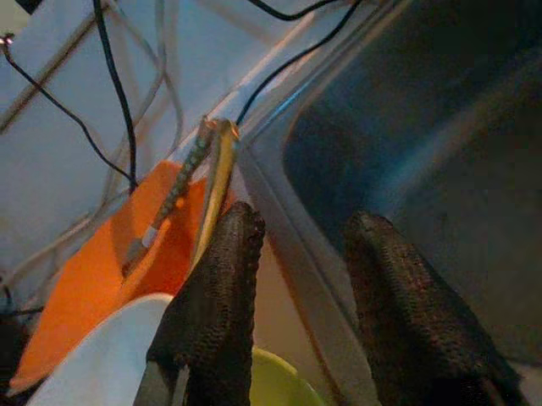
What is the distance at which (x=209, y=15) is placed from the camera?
0.392 meters

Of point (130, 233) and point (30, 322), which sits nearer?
point (130, 233)

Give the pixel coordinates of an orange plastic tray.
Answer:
(94, 288)

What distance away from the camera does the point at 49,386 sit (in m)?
0.186

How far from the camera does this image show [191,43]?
404mm

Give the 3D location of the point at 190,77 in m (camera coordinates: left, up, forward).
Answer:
(0.104, 0.161, 0.424)

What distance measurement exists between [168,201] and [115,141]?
0.745 feet

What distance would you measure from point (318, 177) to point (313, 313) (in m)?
0.205

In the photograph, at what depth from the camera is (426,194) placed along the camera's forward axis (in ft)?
1.289

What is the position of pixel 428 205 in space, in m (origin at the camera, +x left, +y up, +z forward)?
(-0.176, 0.000, 0.384)

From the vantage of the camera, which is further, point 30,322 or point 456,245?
point 30,322

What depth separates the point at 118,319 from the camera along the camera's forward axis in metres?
0.189

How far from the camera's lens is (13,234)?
46.4cm

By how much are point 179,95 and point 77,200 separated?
0.661 ft

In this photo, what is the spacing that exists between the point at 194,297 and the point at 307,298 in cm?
13.7

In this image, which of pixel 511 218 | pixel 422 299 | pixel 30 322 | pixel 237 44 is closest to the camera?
pixel 422 299

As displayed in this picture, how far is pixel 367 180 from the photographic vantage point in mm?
410

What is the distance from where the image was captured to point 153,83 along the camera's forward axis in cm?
41.3
